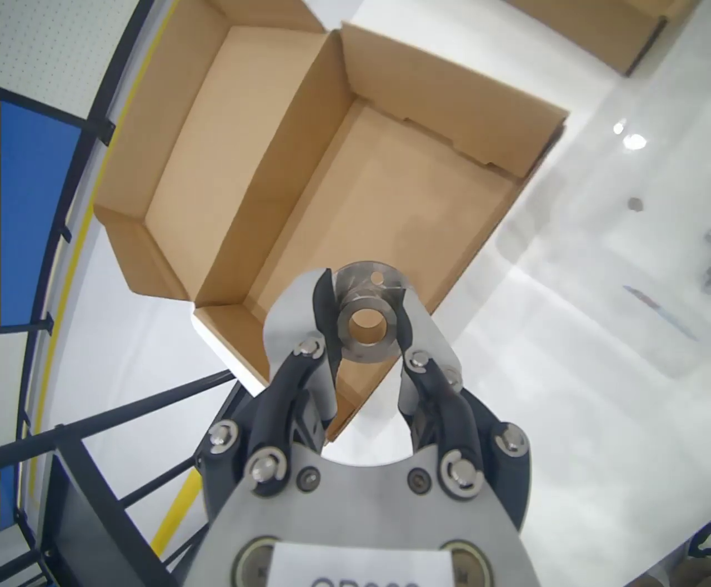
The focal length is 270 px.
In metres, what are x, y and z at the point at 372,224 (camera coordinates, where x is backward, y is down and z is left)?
(-0.279, -0.076, -0.023)

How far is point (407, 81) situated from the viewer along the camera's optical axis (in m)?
0.230

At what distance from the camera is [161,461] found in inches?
51.42

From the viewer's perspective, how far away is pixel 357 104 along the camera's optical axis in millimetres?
282

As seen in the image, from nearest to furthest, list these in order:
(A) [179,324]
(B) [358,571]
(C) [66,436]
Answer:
1. (B) [358,571]
2. (C) [66,436]
3. (A) [179,324]

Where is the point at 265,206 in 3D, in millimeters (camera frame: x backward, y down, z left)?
(-284, -97, 93)

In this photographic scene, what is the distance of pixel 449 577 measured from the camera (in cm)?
4.5

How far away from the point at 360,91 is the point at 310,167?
0.306 ft

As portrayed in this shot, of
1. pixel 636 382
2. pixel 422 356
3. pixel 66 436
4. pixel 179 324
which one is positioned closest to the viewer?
pixel 422 356

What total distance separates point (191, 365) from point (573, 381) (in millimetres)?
1333

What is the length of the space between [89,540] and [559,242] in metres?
0.626

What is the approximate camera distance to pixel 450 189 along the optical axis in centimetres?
25.3

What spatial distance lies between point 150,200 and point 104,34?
1595 mm

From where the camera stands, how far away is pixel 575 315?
0.723ft

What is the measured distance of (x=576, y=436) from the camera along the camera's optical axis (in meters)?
0.223

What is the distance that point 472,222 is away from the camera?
0.247 m

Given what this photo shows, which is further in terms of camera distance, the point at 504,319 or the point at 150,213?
the point at 150,213

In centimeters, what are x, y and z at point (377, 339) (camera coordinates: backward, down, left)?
(-13.7, 2.2, -1.3)

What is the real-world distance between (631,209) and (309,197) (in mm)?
301

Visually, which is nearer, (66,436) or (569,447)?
(569,447)

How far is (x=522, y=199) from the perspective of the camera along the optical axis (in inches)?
9.05

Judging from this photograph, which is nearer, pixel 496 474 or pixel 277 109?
pixel 496 474

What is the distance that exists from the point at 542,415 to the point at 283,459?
262 millimetres
